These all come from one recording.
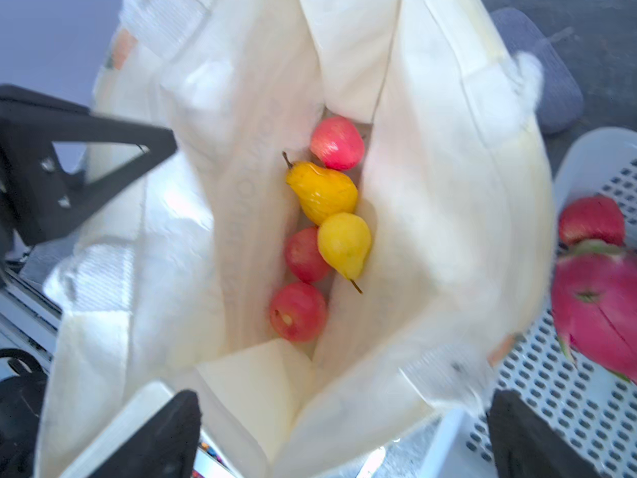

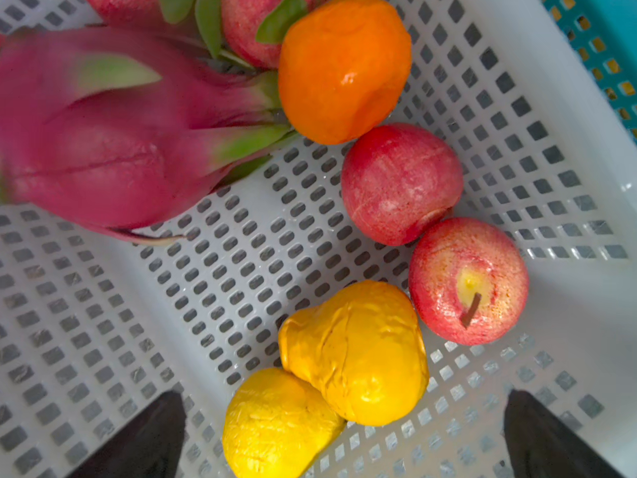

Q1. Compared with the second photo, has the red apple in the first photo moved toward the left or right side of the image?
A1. Left.

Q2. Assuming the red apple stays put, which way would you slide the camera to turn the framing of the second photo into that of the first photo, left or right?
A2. Right.

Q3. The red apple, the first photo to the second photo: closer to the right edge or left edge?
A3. Right edge.

